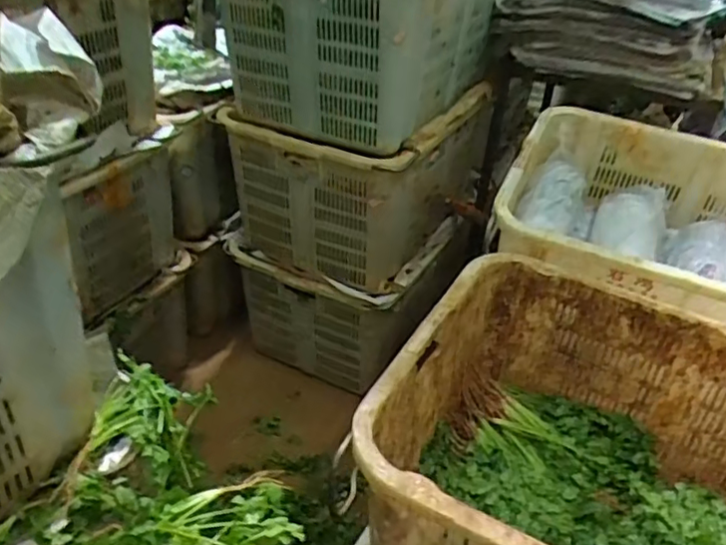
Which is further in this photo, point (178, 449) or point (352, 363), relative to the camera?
point (352, 363)

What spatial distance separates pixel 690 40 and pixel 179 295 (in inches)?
53.59

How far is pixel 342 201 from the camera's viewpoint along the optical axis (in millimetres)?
1317

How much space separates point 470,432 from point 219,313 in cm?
90.5

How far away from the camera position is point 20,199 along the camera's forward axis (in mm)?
442

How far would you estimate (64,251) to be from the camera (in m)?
0.558

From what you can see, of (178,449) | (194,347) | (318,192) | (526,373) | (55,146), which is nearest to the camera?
(55,146)

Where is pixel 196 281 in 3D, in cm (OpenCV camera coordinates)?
(-43.8, 2.5, 163.3)

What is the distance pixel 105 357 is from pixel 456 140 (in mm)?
1055

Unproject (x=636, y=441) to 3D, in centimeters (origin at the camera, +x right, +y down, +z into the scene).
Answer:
(43.0, 26.6, 97.4)

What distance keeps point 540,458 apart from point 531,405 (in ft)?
0.339

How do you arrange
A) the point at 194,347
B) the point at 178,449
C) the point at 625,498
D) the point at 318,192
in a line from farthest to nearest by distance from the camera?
the point at 194,347, the point at 318,192, the point at 625,498, the point at 178,449

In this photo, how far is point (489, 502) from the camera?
0.896 meters

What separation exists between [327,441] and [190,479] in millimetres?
917

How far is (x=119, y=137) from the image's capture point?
1.219 meters

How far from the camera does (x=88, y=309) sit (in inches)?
53.44

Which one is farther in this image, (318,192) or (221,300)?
(221,300)

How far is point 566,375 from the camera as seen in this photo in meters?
1.038

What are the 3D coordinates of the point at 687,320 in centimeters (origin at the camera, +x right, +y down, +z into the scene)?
(45.6, 6.8, 86.9)

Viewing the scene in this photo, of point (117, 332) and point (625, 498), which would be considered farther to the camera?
point (117, 332)

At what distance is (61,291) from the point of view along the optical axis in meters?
0.570

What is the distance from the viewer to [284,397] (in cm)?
162.7

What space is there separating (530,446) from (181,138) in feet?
3.251
